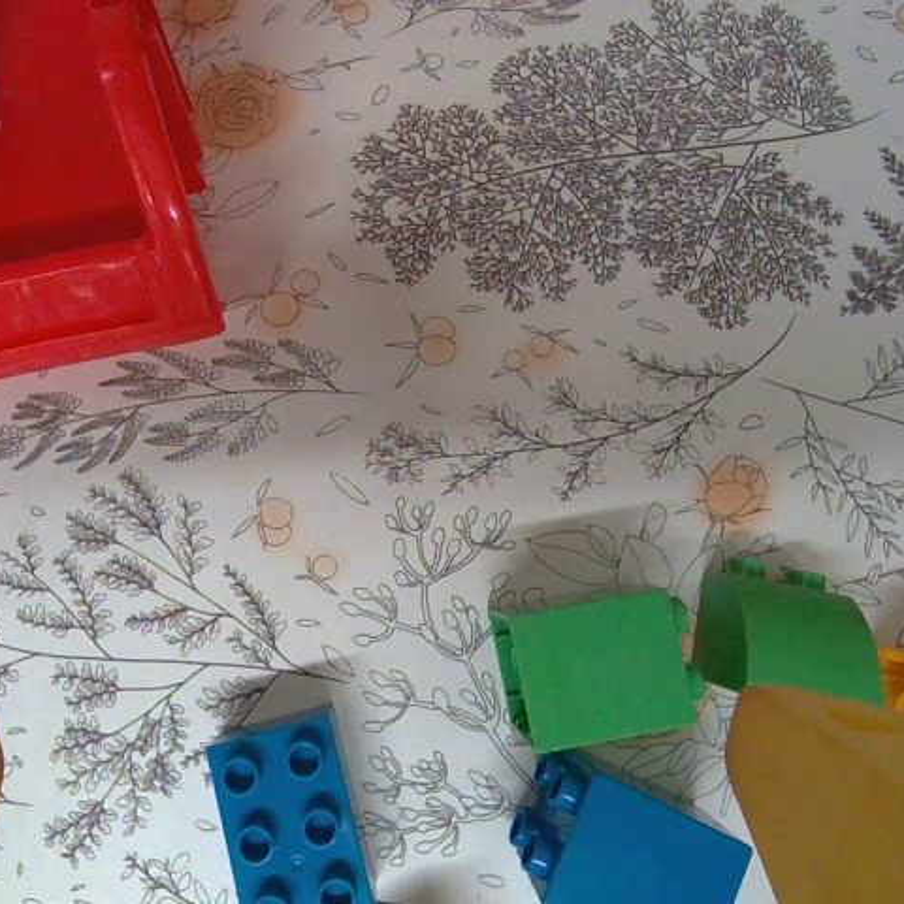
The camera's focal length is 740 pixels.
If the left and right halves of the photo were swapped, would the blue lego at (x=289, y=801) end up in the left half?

no

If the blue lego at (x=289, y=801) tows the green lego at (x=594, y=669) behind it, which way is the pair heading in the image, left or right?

left

